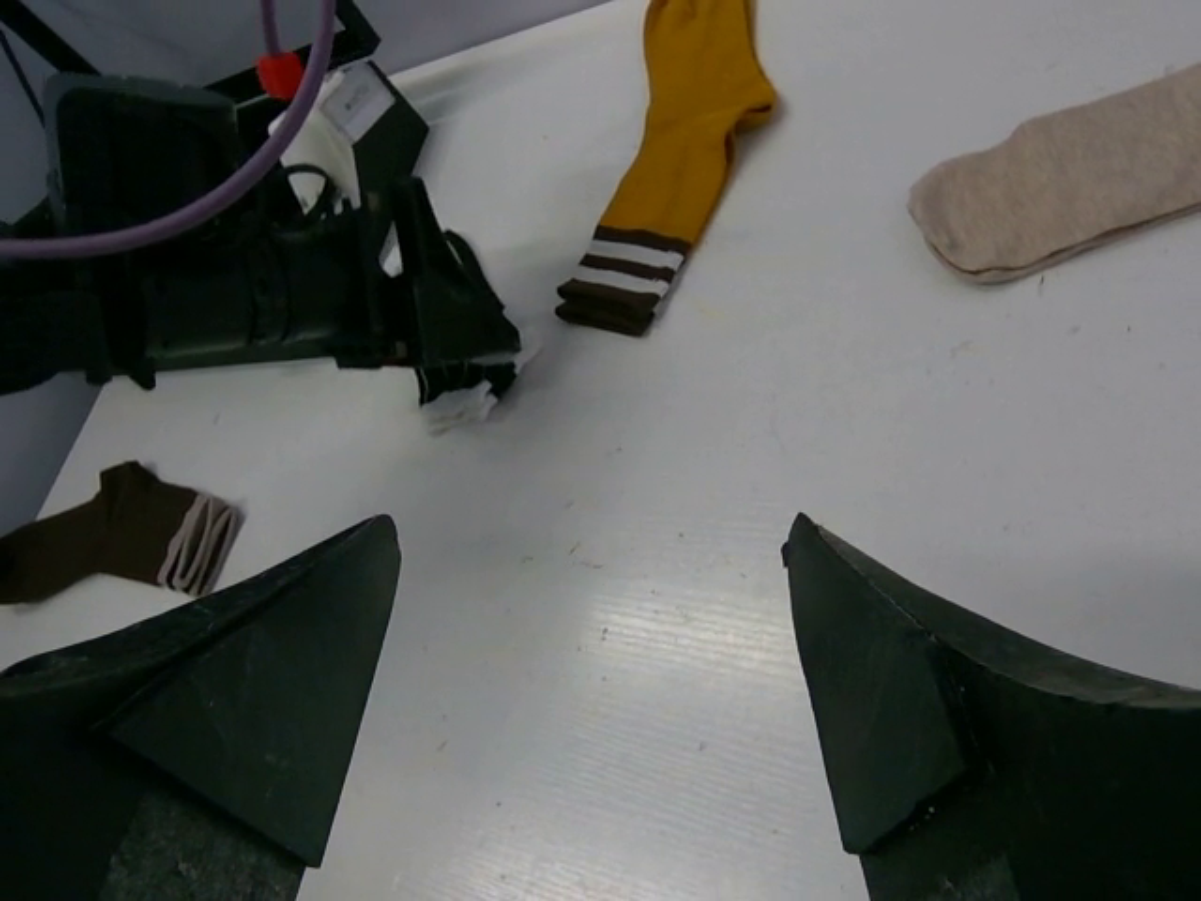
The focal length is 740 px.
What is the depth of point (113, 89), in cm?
28.6
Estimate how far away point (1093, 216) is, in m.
0.34
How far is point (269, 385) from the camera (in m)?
0.61
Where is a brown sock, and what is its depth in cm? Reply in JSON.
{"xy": [147, 530], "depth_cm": 59.0}
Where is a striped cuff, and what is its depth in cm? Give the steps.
Position in the image: (627, 271)
Opposite edges: (594, 325), (646, 231)
Span in the image = sqrt((646 - 594)^2 + (325 - 231)^2) = 107 px
Real span ≈ 7.1 cm
Distance from the camera = focal length * real span / span in the image = 740 * 7.1 / 107 = 49.1 cm
